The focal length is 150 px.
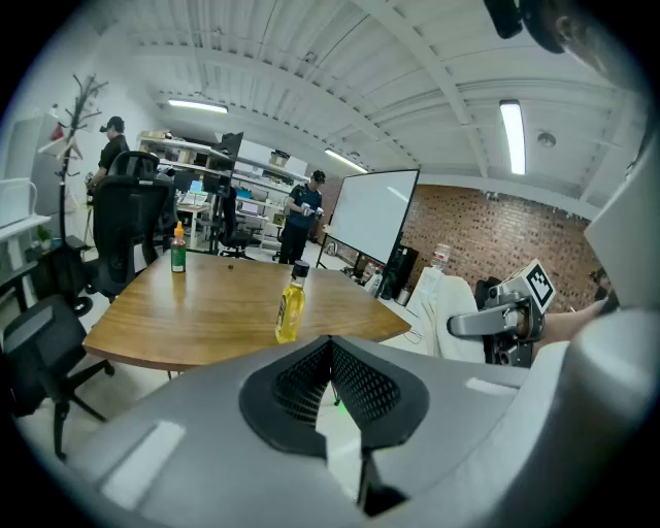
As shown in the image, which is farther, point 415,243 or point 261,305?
point 415,243

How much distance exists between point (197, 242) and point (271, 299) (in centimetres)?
282.6

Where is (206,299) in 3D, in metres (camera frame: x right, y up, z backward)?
(-0.356, -0.109, -0.376)

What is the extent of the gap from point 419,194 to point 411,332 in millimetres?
2789

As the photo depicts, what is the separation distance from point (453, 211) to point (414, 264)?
4.162 ft

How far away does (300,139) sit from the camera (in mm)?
3064

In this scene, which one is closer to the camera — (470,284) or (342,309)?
(342,309)

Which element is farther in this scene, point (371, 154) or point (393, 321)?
point (371, 154)

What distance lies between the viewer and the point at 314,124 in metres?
2.574

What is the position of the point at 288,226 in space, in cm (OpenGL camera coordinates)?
(-60.4, 51.7, -218.8)

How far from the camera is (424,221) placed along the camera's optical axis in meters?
2.829

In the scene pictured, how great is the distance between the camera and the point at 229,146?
1340 mm

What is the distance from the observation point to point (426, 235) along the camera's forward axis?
9.112 ft

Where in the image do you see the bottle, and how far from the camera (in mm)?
(291, 304), 317 mm

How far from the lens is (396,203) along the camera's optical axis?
130.0 centimetres

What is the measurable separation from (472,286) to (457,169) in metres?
2.252

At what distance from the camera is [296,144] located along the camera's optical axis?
3.316m

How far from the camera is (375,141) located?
2642 mm
